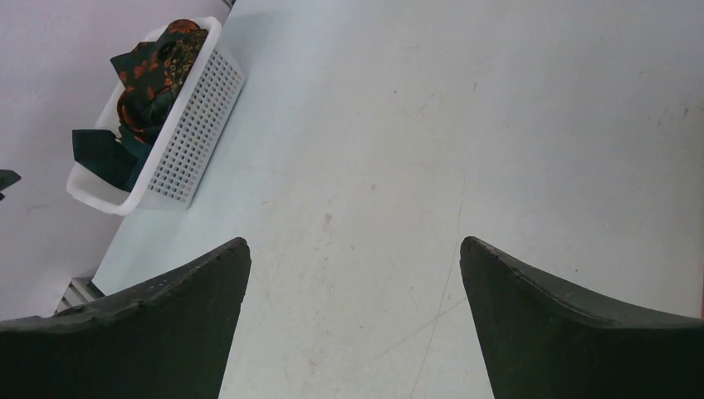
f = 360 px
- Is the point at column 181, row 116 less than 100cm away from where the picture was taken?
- yes
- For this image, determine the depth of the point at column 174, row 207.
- 58.4cm
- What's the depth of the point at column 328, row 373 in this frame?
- 38.1cm
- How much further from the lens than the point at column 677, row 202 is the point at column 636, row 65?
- 5.1cm
